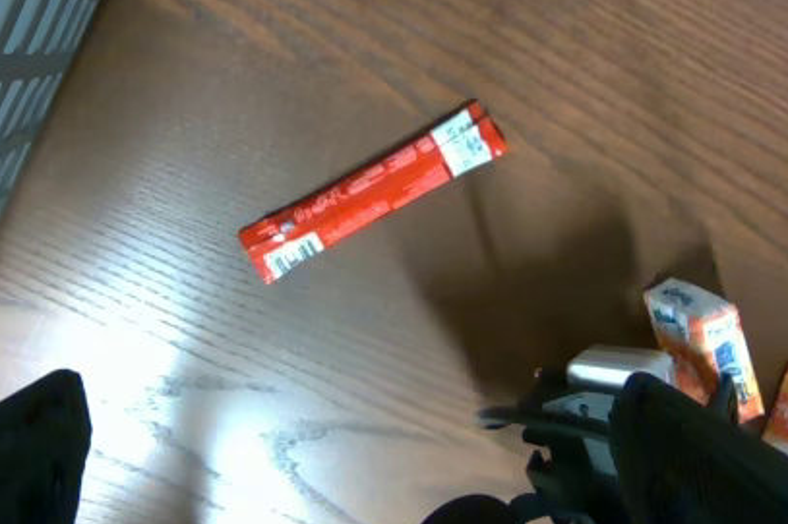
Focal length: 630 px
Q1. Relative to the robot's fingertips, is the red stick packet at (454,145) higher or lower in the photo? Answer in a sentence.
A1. In the photo, the red stick packet at (454,145) appears higher than the robot's fingertips.

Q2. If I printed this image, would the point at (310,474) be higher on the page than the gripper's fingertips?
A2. No.

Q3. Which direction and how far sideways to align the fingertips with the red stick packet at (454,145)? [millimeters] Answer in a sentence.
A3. The lateral shift required before the jaws line up with the red stick packet at (454,145) is 62 mm to the right.

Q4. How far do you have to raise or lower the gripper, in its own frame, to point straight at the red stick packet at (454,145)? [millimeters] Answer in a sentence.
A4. The TCP, moving up or down in the gripper frame to center on the red stick packet at (454,145), needs to go 66 mm down.

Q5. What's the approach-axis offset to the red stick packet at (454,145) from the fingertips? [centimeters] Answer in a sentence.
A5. The axial distance from the jaws to the red stick packet at (454,145) is 26.0 cm.

